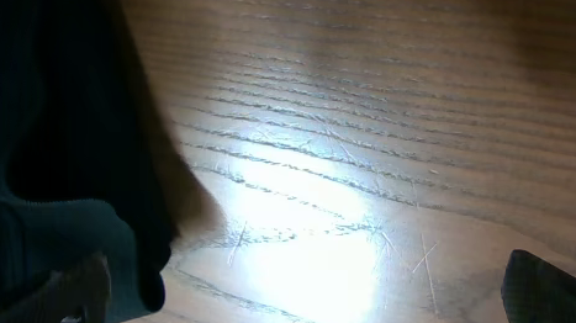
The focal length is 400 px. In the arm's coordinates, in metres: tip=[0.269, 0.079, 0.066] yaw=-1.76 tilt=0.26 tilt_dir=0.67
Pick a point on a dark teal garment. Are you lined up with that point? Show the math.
Dark teal garment: pixel (5, 32)
Where the gripper would land: (342, 169)
Error right in the picture ≈ -0.139 m
Error up in the picture ≈ 0.057 m
Picture right, in the arm's axes = (cos(yaw), sin(yaw)) = (cos(-1.76), sin(-1.76)) = (-0.188, -0.982)
Picture up, in the arm's axes = (-sin(yaw), cos(yaw)) = (0.982, -0.188)
Move = error right · picture right + error up · picture up = -0.139 · (-0.188, -0.982) + 0.057 · (0.982, -0.188) = (0.082, 0.126) m
Target = tip + move = (0.269, 0.079) + (0.082, 0.126) = (0.351, 0.205) m
Length of the move = √(0.082² + 0.126²) = 0.150 m
Lined up (within 0.02 m)? 0.150 ≥ 0.02, so no
